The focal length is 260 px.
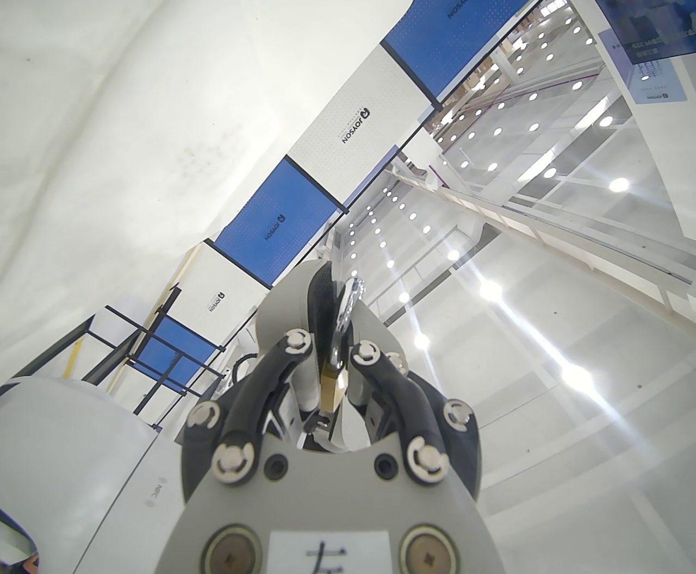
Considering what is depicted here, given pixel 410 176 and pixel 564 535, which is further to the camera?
pixel 410 176

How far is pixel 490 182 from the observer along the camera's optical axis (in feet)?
35.471

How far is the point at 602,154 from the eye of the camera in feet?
25.386

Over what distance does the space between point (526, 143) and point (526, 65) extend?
254.38 inches

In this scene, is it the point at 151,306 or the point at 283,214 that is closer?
the point at 283,214

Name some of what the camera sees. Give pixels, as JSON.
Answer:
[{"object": "lock", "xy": [330, 387]}, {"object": "silver key", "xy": [346, 304]}]

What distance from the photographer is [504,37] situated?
2.263m

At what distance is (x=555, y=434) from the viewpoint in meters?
6.042

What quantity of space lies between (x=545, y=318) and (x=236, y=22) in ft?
31.773

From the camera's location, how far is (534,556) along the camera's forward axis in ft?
17.020

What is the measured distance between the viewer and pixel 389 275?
12.599m

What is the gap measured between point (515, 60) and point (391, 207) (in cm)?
1018.0

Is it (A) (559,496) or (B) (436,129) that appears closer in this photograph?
(A) (559,496)

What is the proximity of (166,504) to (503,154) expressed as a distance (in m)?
14.481

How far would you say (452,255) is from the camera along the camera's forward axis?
1099.8 centimetres

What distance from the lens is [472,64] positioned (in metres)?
2.420

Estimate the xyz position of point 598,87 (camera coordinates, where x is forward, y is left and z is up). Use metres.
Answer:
(8.325, -9.477, 7.298)

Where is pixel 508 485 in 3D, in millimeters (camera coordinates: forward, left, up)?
(6302, -4373, -5062)
